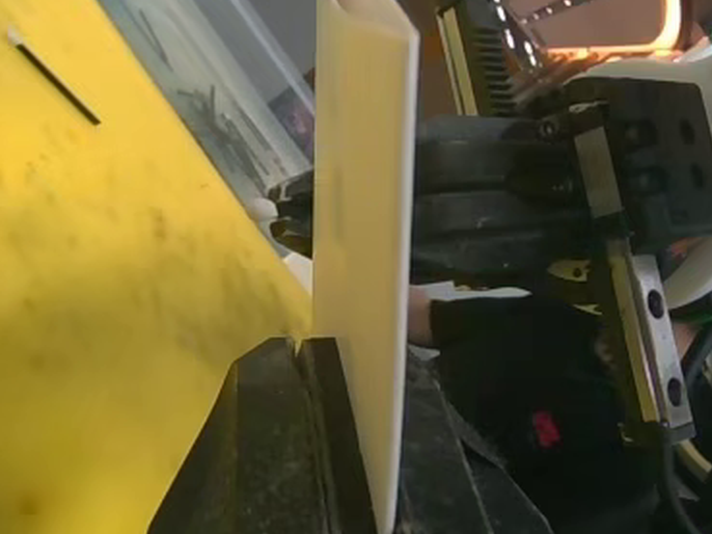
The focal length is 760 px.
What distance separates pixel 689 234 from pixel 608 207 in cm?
1.9

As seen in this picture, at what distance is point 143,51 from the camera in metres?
0.433

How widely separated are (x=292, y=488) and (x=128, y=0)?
42.0cm

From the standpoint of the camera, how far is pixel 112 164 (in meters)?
0.300

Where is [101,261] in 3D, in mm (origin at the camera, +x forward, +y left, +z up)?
(250, 86, 2)

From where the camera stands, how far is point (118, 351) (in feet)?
0.752

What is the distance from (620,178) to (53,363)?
0.147m

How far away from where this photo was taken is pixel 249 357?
3.24 inches

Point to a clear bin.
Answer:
(188,39)

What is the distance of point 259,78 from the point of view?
0.538m

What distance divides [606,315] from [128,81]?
27.4 cm

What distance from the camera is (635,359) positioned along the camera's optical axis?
0.175 metres

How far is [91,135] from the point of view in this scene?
0.299 m

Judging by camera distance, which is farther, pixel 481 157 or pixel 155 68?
pixel 155 68

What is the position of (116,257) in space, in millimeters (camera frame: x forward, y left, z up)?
(261, 84, 3)

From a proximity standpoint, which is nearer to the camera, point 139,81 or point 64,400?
point 64,400

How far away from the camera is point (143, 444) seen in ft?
0.702

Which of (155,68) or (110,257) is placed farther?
(155,68)
